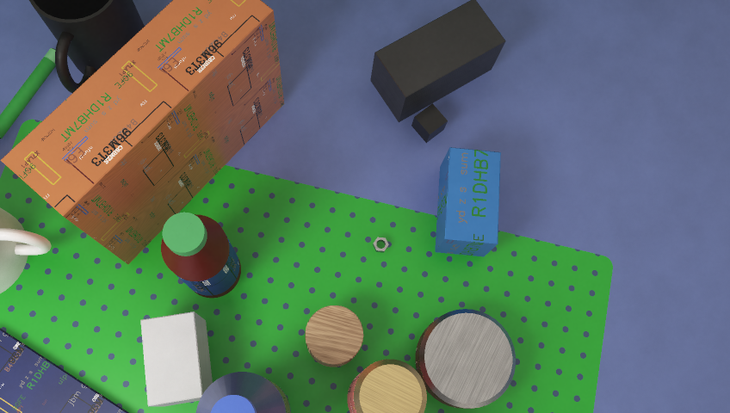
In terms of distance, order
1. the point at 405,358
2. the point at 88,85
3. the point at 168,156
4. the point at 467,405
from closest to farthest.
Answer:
the point at 88,85
the point at 168,156
the point at 467,405
the point at 405,358

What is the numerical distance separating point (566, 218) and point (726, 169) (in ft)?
0.58

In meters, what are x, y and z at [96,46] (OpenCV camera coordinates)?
(-0.239, -0.142, 0.643)

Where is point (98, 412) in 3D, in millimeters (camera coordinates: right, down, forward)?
(-228, 176, 616)

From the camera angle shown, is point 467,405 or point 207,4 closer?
point 207,4

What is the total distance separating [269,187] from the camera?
69.0cm

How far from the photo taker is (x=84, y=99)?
1.694 ft

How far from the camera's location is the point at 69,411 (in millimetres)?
615

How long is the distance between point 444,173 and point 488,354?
0.17 metres

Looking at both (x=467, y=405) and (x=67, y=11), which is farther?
(x=67, y=11)

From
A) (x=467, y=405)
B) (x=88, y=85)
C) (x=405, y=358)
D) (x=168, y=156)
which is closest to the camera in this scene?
(x=88, y=85)

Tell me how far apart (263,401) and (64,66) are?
33.5cm

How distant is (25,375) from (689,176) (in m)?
0.65

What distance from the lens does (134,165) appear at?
0.53 metres

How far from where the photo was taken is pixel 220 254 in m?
0.56

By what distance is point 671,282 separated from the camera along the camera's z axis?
0.69m

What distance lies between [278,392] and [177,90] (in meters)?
0.23

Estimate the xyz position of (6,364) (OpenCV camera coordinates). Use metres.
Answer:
(-0.309, 0.136, 0.622)

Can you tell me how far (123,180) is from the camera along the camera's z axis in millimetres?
533

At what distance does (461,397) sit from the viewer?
2.015ft

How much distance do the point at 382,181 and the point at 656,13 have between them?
35.1cm

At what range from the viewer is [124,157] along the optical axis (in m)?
0.51
